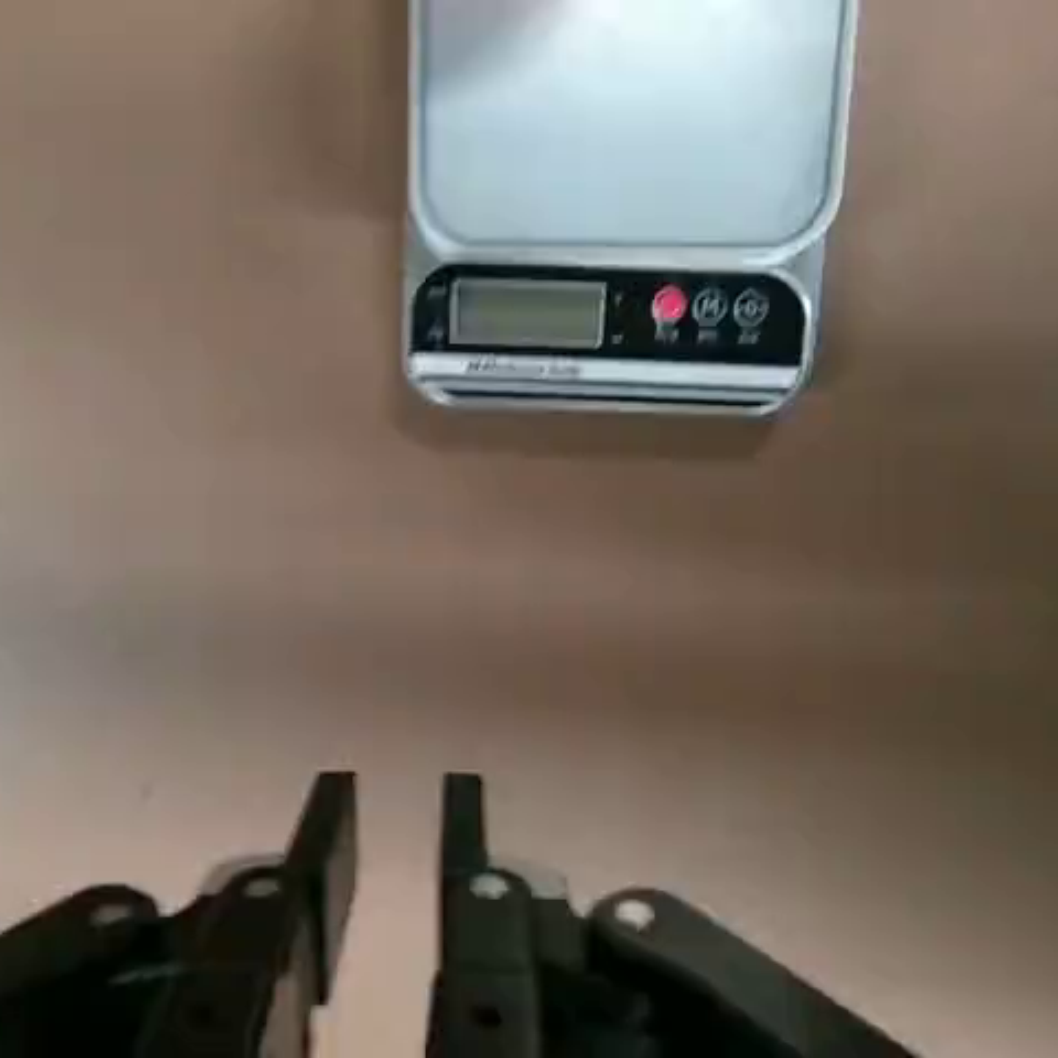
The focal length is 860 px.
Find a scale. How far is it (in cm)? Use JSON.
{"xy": [627, 164], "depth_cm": 28.5}
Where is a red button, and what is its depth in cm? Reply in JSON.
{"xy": [671, 303], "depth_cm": 30.6}
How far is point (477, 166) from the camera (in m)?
0.287
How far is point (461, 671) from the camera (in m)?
0.356
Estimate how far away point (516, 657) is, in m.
0.354
